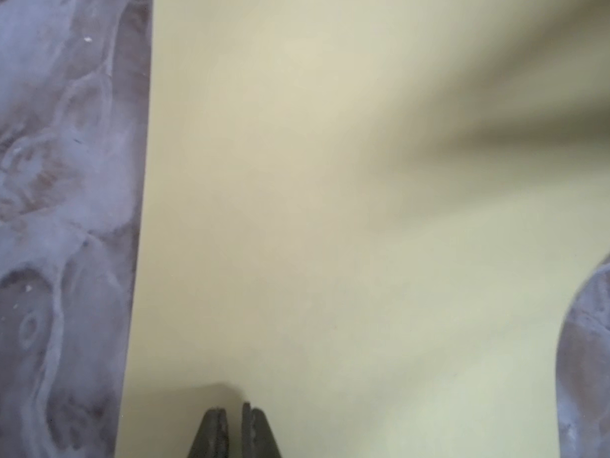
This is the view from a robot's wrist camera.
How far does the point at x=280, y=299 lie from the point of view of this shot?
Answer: Around 9 cm.
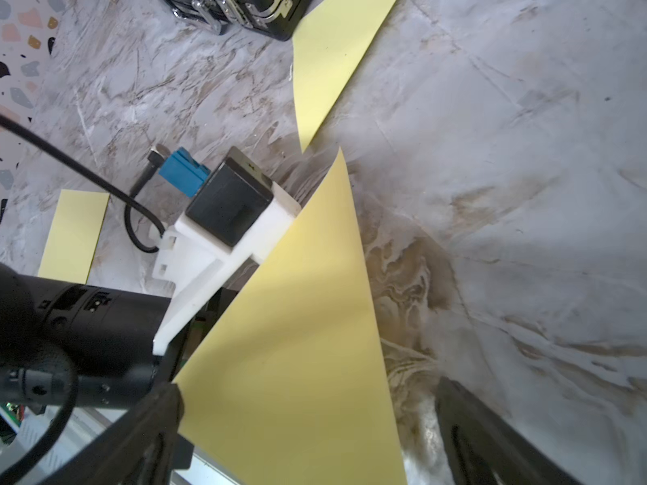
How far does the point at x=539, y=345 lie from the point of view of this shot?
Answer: Around 15 cm.
